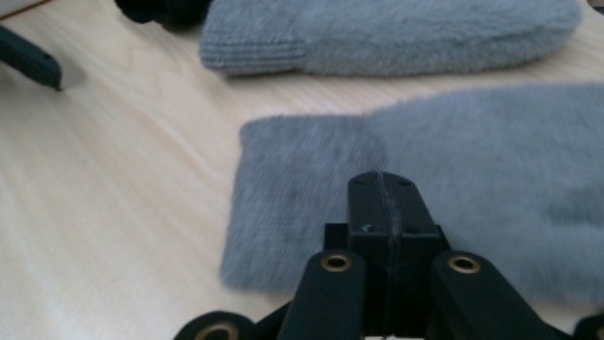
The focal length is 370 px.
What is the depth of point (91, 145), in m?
0.208
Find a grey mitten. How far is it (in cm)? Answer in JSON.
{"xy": [385, 23], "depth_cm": 20.3}
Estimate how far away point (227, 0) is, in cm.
21.8
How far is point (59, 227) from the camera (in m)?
0.180
